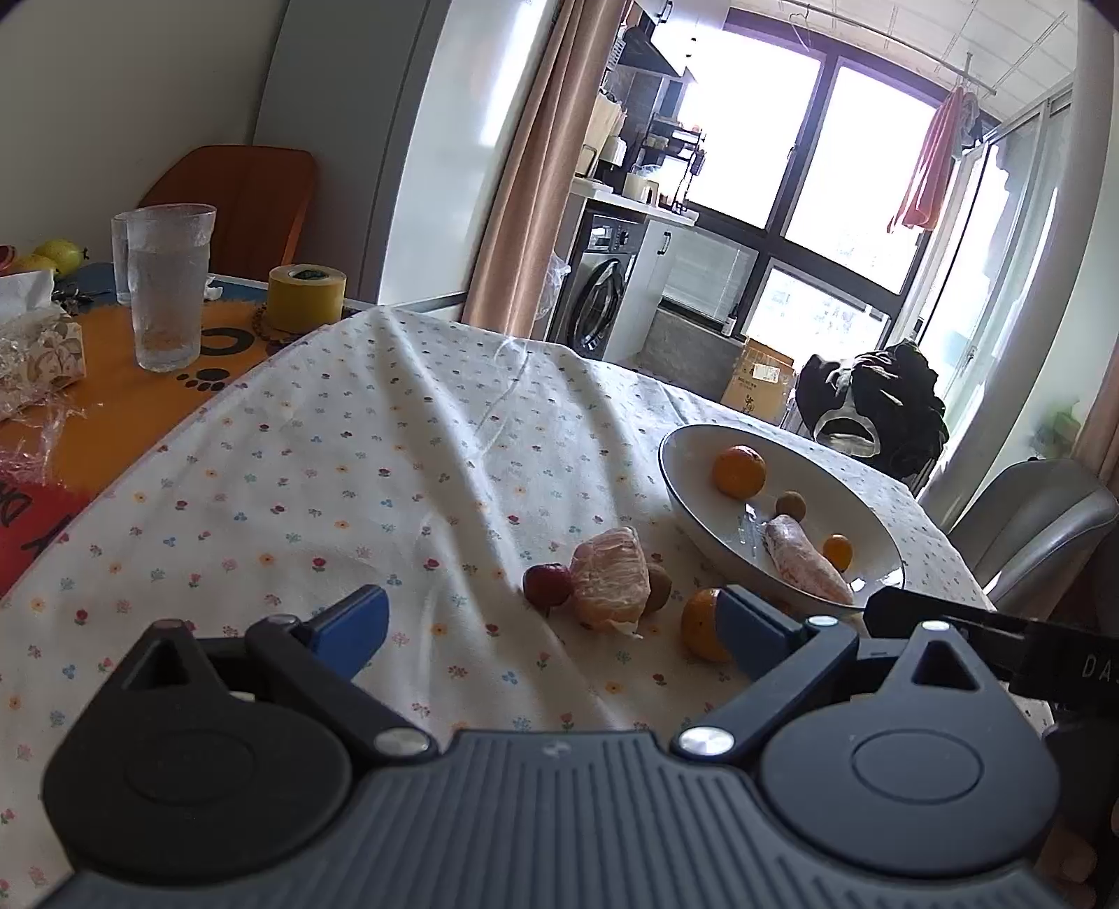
I'm curious how wide the red fruit is. Report lengths in millimeters. Answer in a sentence. To fit around the red fruit, the fingers should spread 25 mm.
For the yellow tape roll and the red fruit, which is farther from the camera? Answer in a sentence. For the yellow tape roll versus the red fruit, the deeper object is the yellow tape roll.
